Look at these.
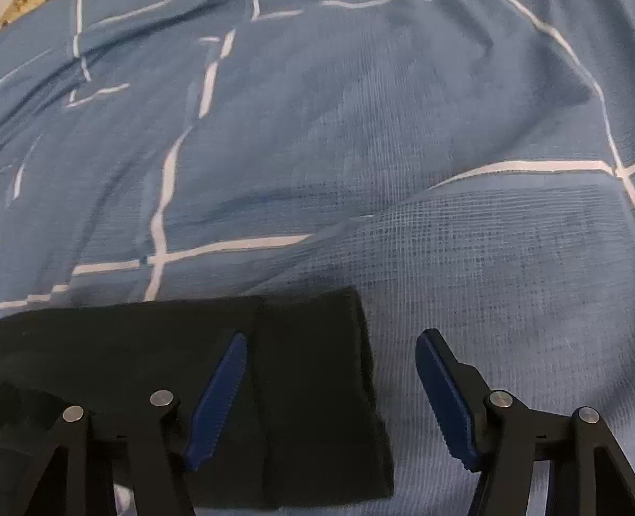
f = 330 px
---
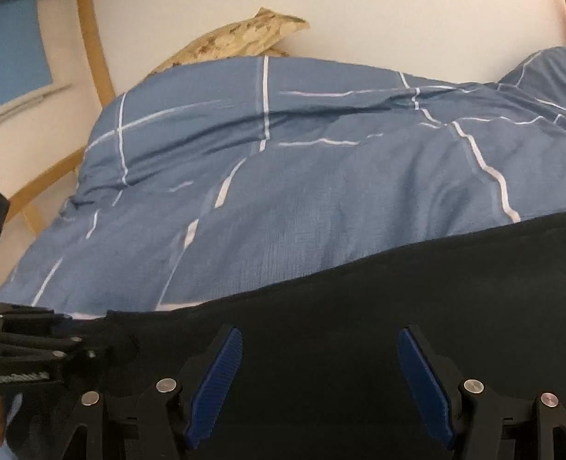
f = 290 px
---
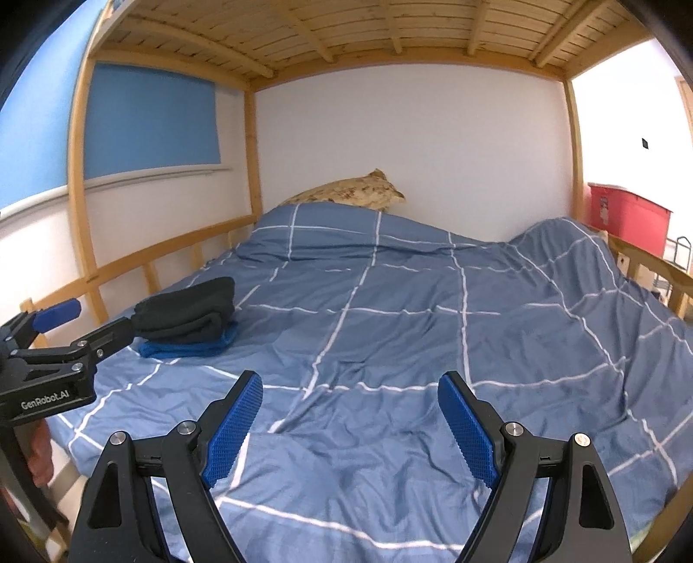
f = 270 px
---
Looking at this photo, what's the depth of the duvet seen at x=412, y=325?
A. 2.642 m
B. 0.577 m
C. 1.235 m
B
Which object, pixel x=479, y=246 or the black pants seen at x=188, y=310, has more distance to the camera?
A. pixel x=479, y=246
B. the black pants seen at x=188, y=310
A
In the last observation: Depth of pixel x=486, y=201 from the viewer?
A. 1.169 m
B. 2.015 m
A
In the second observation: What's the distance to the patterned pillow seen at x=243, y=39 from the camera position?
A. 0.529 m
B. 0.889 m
A
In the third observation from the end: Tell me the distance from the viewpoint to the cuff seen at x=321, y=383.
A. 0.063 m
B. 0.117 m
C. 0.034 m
B
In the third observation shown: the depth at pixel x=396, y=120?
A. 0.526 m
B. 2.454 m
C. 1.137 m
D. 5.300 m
C
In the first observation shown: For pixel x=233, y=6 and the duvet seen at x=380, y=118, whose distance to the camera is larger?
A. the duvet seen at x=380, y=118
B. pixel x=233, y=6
B
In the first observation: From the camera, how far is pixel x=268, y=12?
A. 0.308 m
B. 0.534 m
A
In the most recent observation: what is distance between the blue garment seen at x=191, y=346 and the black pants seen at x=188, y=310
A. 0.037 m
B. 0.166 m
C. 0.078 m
C
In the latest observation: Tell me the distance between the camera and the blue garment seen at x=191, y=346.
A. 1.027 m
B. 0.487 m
B
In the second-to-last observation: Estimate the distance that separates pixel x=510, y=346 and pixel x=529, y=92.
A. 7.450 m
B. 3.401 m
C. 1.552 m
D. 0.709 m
D
